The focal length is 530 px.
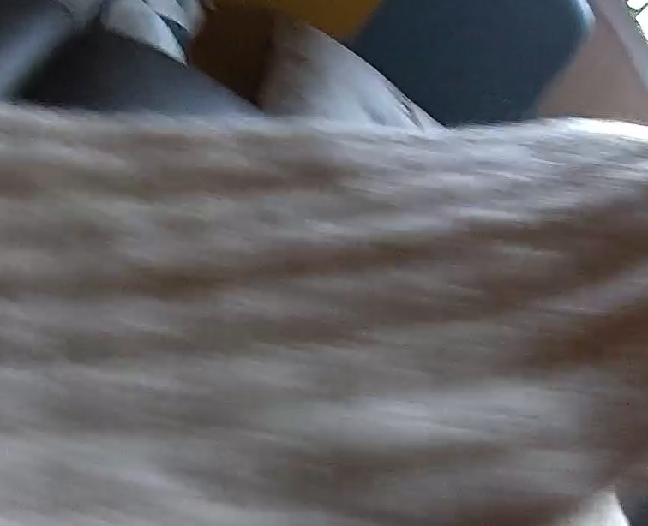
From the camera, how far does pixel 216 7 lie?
74.5cm

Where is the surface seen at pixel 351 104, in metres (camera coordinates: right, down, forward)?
(0.043, -0.209, 0.689)

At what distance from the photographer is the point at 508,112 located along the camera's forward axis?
37.06 inches

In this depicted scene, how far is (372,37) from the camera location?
81.6 centimetres

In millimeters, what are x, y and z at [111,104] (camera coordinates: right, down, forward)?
(-102, -81, 240)

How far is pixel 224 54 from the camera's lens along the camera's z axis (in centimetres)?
76.3

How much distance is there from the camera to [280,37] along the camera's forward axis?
73.0 cm

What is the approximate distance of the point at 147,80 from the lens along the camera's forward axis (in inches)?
10.67

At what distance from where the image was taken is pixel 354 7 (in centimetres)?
78.2

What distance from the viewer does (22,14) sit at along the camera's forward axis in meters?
0.236

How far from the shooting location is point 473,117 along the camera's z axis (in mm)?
935

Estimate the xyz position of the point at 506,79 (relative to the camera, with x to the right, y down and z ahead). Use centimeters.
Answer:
(35.4, -33.2, 90.1)
